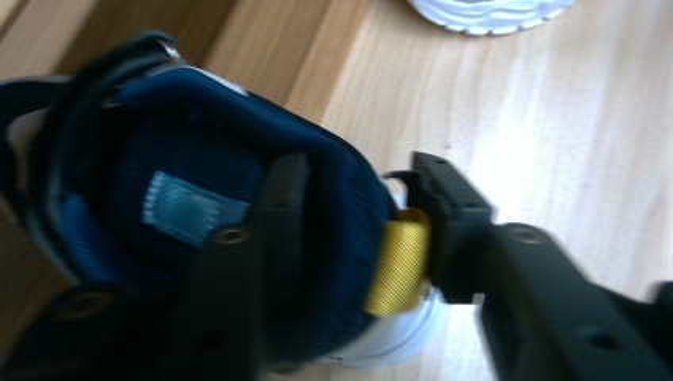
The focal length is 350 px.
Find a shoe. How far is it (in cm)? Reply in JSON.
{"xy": [478, 18], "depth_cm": 19.5}
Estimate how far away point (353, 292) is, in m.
0.08
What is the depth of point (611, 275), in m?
0.17
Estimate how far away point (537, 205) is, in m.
0.18
